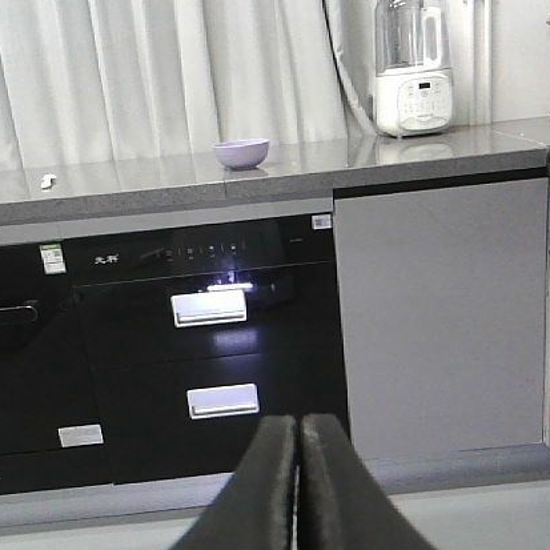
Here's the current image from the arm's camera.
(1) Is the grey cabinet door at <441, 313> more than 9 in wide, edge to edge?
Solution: yes
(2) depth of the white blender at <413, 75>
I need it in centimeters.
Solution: 167.7 cm
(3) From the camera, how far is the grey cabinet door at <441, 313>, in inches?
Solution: 58.7 in
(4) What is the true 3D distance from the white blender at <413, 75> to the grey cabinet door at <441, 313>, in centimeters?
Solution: 62.6 cm
